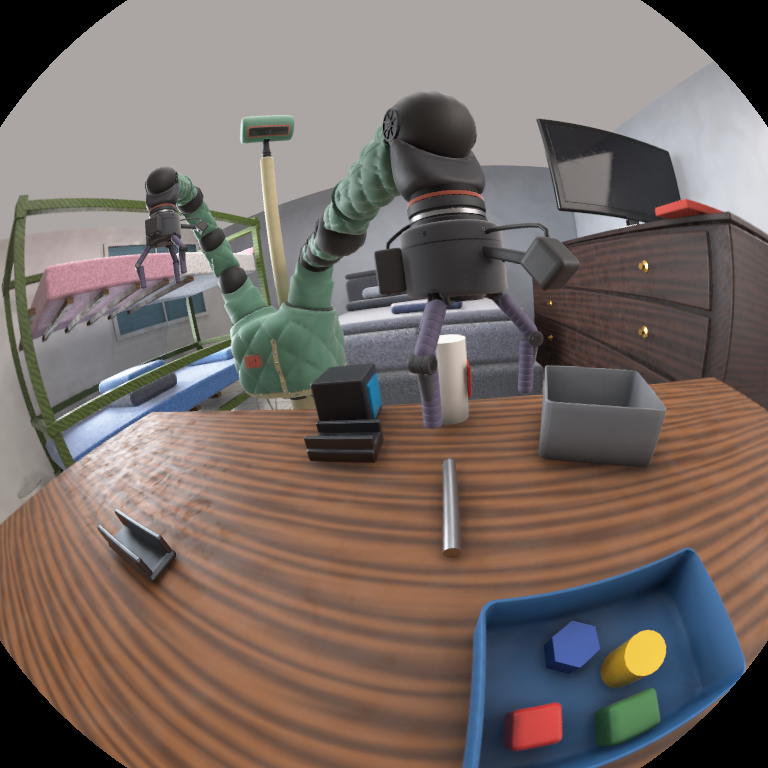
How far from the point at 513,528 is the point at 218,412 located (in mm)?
680

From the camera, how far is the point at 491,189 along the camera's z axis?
3.080m

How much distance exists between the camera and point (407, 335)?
6.685 ft

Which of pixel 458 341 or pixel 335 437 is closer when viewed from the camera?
pixel 335 437

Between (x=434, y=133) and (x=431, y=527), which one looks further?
(x=431, y=527)

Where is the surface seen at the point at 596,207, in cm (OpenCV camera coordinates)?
(140.0, -116.3, 119.0)

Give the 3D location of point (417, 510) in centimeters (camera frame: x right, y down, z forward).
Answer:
(3.5, 13.1, 26.7)

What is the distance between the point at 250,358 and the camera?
0.823 meters

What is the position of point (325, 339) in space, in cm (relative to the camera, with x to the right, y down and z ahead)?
(-18.6, -14.1, 86.5)

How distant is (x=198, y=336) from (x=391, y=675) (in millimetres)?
4319

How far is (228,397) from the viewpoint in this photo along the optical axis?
11.230ft

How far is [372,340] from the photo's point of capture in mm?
2098

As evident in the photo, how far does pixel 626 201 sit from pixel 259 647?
248.2 cm

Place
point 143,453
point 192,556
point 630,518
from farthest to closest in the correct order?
point 143,453
point 192,556
point 630,518

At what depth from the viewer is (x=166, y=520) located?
26.1 centimetres

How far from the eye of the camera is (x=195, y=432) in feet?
1.711

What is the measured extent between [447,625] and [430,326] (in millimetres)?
215

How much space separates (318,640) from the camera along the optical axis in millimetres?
140

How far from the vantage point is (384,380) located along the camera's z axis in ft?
6.924

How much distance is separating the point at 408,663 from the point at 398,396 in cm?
201.4

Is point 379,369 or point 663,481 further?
point 379,369

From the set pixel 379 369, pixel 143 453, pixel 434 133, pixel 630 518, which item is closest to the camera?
pixel 434 133

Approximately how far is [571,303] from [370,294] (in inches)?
93.08
